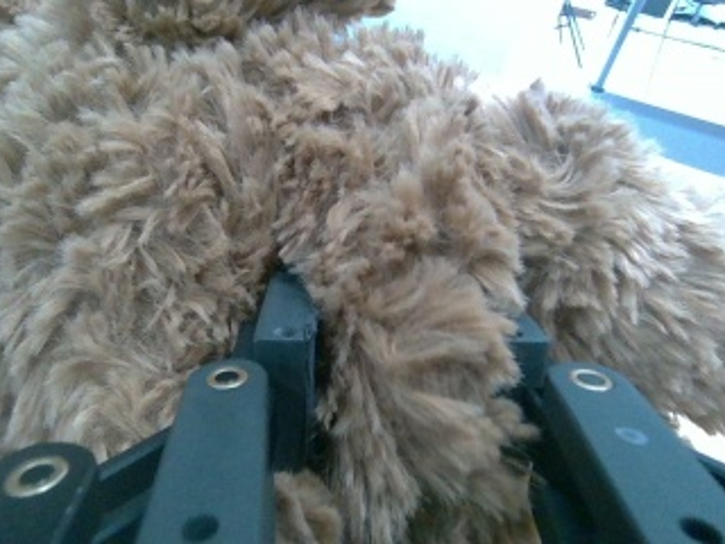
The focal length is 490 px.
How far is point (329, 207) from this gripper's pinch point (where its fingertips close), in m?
0.04

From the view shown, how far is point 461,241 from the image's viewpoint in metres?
0.08

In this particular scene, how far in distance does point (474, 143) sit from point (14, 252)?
8.7 centimetres

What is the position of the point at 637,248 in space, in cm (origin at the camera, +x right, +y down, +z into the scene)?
(4.8, -0.4, 8.9)

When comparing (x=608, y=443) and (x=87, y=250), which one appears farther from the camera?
(x=87, y=250)

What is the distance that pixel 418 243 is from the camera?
0.257ft

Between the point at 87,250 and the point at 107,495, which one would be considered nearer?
the point at 107,495

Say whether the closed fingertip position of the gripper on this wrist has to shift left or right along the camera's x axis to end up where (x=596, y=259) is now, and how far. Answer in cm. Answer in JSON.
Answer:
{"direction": "right", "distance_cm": 3.8}

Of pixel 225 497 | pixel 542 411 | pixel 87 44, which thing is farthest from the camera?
pixel 87 44

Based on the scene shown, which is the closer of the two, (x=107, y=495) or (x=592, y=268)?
(x=107, y=495)

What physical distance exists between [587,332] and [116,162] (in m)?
0.09

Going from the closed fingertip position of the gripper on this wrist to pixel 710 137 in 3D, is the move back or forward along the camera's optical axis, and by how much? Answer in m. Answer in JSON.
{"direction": "forward", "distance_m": 1.487}

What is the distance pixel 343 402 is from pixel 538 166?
0.05 metres

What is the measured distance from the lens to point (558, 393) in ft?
0.23

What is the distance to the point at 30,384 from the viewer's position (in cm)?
8.4

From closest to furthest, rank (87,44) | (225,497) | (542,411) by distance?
1. (225,497)
2. (542,411)
3. (87,44)

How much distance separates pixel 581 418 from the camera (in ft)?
0.22

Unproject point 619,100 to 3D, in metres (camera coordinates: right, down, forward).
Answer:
(0.863, -0.576, 1.696)

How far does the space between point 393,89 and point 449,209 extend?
0.03 meters

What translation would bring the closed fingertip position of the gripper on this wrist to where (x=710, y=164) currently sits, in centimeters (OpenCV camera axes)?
(111.6, -35.6, 152.6)

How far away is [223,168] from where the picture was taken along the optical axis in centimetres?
8.6

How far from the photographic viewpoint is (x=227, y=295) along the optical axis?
3.34 inches

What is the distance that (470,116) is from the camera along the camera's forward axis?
9.0cm

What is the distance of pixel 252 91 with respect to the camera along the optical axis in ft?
0.30

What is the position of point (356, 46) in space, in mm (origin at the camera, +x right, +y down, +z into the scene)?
(-1, -45, 99)

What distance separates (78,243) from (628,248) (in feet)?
0.32

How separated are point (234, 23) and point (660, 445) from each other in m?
0.11
